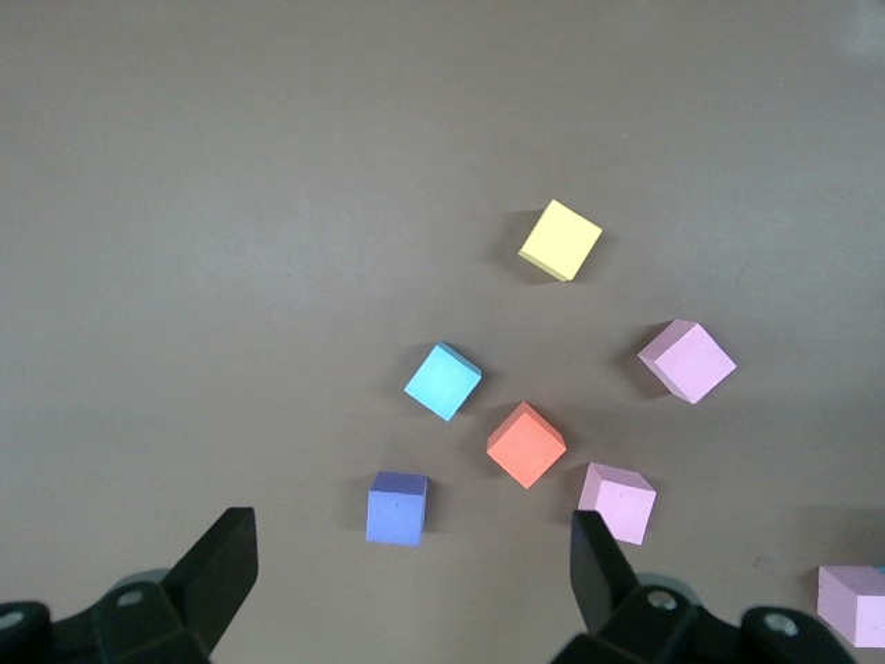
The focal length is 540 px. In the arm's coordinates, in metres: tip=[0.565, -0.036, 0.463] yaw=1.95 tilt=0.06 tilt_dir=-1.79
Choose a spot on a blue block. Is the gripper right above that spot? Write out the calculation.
Blue block: at (447, 376)
Going straight down, the gripper lands at: (458, 376)
Offset right in the image ≈ -0.012 m
Offset up in the image ≈ -0.002 m
Image right, in the arm's axes = (cos(yaw), sin(yaw)) = (cos(1.95), sin(1.95)) = (-0.370, 0.929)
Image up, in the arm's axes = (-sin(yaw), cos(yaw)) = (-0.929, -0.370)
Move = offset right × image right + offset up × image up = -0.012 × (-0.370, 0.929) + (-0.002) × (-0.929, -0.370) = (0.006, -0.010) m
New position = tip + move = (0.565, -0.036) + (0.006, -0.010) = (0.571, -0.046) m
Length of the move = √(0.006² + (-0.010)²) = 0.012 m
Lined up (within 0.02 m)? 0.012 < 0.02, so yes
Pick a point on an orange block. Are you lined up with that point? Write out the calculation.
Orange block: at (527, 446)
Going straight down, the gripper lands at: (458, 376)
Offset right in the image ≈ 0.072 m
Offset up in the image ≈ -0.077 m
Image right, in the arm's axes = (cos(yaw), sin(yaw)) = (cos(1.95), sin(1.95)) = (-0.370, 0.929)
Image up, in the arm's axes = (-sin(yaw), cos(yaw)) = (-0.929, -0.370)
Move = offset right × image right + offset up × image up = 0.072 × (-0.370, 0.929) + (-0.077) × (-0.929, -0.370) = (0.045, 0.095) m
New position = tip + move = (0.565, -0.036) + (0.045, 0.095) = (0.610, 0.059) m
Length of the move = √(0.045² + 0.095²) = 0.105 m
Lined up (within 0.02 m)? 0.105 ≥ 0.02, so no
